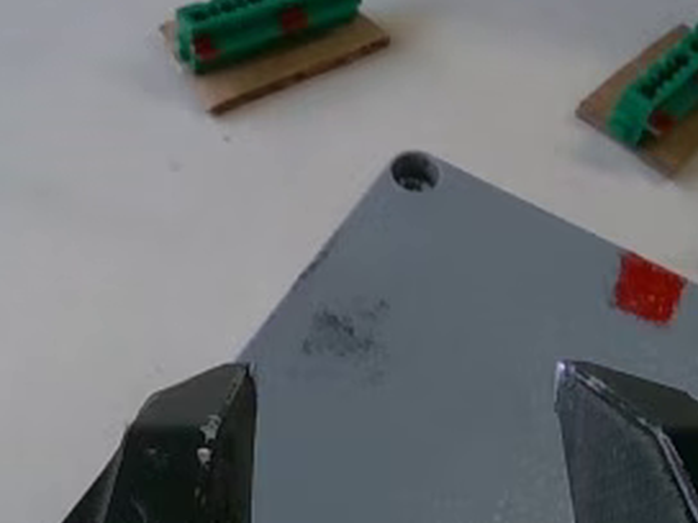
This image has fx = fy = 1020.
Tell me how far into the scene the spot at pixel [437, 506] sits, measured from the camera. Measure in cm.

12.3

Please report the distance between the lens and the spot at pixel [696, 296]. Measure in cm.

14.5

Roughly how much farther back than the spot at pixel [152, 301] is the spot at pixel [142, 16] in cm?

4.7

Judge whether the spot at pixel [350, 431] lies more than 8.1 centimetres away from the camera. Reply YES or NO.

YES.

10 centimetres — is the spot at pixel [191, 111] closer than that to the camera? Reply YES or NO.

NO.

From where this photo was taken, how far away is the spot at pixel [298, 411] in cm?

12.9

